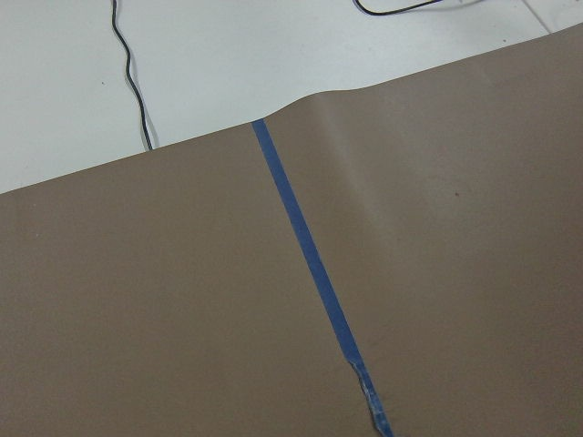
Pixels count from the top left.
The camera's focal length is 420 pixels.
Operator: Who's closer to the camera, the point at column 221, row 106 or the point at column 123, row 313?
Robot: the point at column 123, row 313
Operator: Estimate how far from the lens the point at column 502, row 310 is.
Robot: roughly 11 in
Operator: The point at column 535, row 369 — depth?
Robot: roughly 11 in
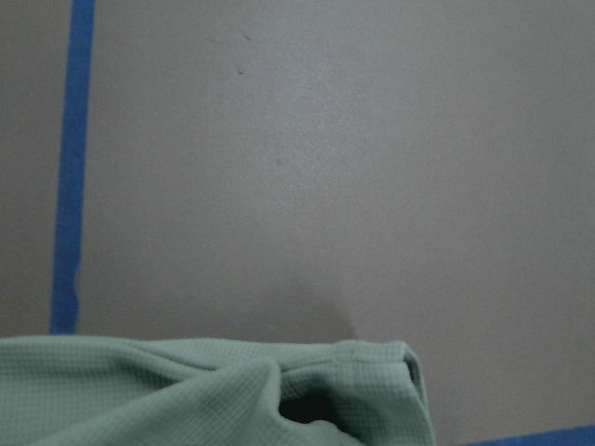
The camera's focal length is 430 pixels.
Operator: Who's closer to the camera, the point at column 234, row 209 or the point at column 480, row 229?
Robot: the point at column 234, row 209
Operator: Estimate how far from the lens the point at column 167, row 218 is.
Robot: roughly 7 in
Operator: The point at column 297, row 107 — depth?
Robot: roughly 8 in
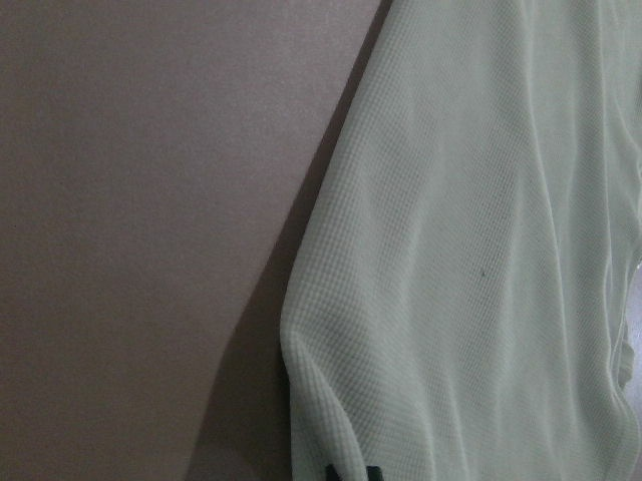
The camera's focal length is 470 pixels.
Operator: Who's closer to the camera, the point at column 638, row 115 or the point at column 428, row 191?
Robot: the point at column 428, row 191
Operator: Estimate how far from the lens the point at column 140, row 16 is.
Robot: roughly 5 in
Operator: The point at column 357, row 106 — depth?
Robot: roughly 7 in
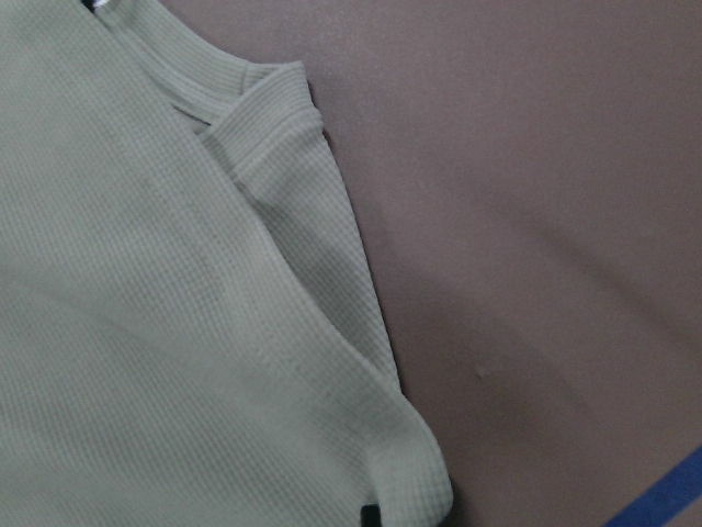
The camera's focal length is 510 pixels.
Operator: Estimate how far from the lens the point at column 229, row 224 is.
Robot: roughly 6 in
Operator: The point at column 508, row 161 — depth?
Robot: roughly 6 in
